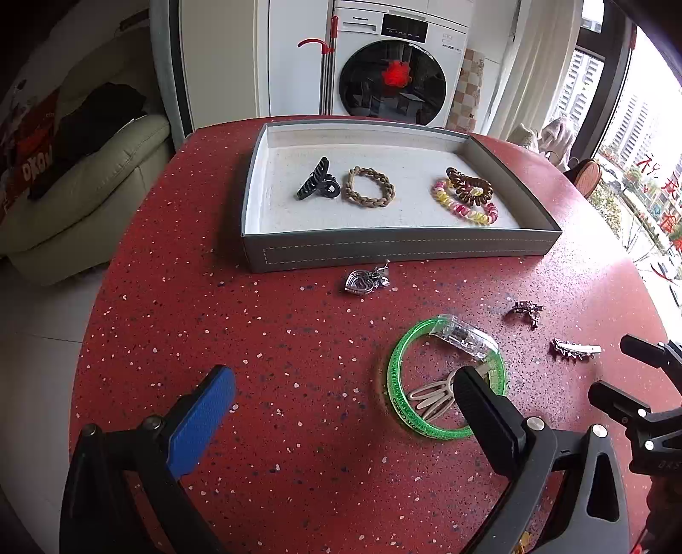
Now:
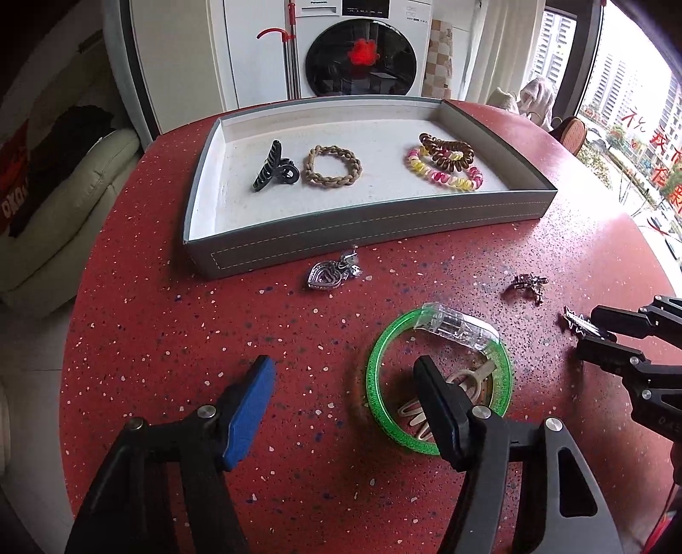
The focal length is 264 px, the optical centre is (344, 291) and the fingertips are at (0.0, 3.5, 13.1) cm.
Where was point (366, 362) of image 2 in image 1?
[389, 358]
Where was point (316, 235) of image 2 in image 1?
[356, 247]
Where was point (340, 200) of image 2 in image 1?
[375, 220]
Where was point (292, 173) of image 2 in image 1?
[333, 188]
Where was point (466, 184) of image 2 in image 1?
[483, 218]
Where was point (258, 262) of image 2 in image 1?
[302, 263]
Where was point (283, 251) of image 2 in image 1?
[325, 257]
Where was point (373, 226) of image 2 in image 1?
[402, 246]
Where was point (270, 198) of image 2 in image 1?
[312, 208]
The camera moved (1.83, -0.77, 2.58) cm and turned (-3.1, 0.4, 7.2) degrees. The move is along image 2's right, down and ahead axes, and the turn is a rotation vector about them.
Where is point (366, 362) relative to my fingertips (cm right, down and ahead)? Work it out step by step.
In image 1: (389, 358)
Lens distortion: small
Without the rotation = (389, 358) rotated by (3.1, -0.4, -7.2) degrees = (394, 337)
Shift in x = 394 - 366 = 28 px
Pixels from centre = 394 - 344 = 50 px
Depth = (focal length * move right - pixels from centre * move ahead) / shift = (264 * 1.83 - 50 * 2.58) / 28 = (483.12 - 129) / 28 = 354.12 / 28 = 12.6 cm
Right of the camera = (x - centre x) * depth / focal length = (366 - 344) * 12.6 / 264 = 1.1 cm
Down from the camera = (y - centre y) * depth / focal length = (362 - 291) * 12.6 / 264 = 3.4 cm
Offset = (right, down, depth) - fingertips = (1.1, 3.4, 12.6) - (0.0, 3.5, 13.1) = (1.1, -0.1, -0.5) cm
Is that point where the fingertips would close? yes
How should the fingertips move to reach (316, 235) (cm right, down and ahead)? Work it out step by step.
In image 1: (356, 247)
Lens distortion: small
Without the rotation = (356, 247) rotated by (3.1, -0.4, -7.2) degrees = (348, 231)
Shift in x = 348 - 316 = 32 px
Pixels from centre = 348 - 344 = 4 px
Depth = (focal length * move right - pixels from centre * move ahead) / shift = (264 * 1.83 - 4 * 2.58) / 32 = (483.12 - 10.32) / 32 = 472.8 / 32 = 14.8 cm
Right of the camera = (x - centre x) * depth / focal length = (316 - 344) * 14.8 / 264 = -1.6 cm
Down from the camera = (y - centre y) * depth / focal length = (235 - 291) * 14.8 / 264 = -3.1 cm
Offset = (right, down, depth) - fingertips = (-1.6, -3.1, 14.8) - (0.0, 3.5, 13.1) = (-1.6, -6.6, 1.7) cm
Is that point where the fingertips would close? no
